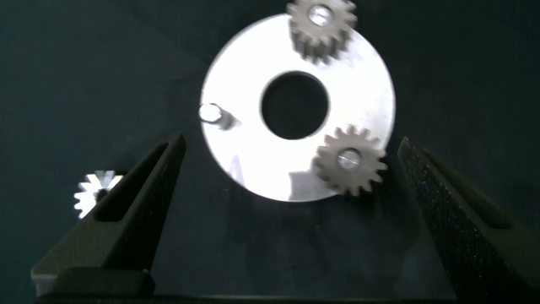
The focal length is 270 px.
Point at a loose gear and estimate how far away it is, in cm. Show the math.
Position in the image: (94, 193)
Endpoints: (74, 206), (110, 170)
Span in pixels = √((110 − 74)² + (206 − 170)²) = 51 px
Physical span ≈ 3.7 cm
Distance from the camera = focal length × physical span ÷ span in pixels = 270 × 3.7 ÷ 51 = 19.6 cm
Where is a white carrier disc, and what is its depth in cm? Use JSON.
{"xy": [245, 76], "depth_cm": 20.3}
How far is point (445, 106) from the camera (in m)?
0.191
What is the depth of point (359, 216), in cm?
19.4
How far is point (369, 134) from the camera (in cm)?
18.8
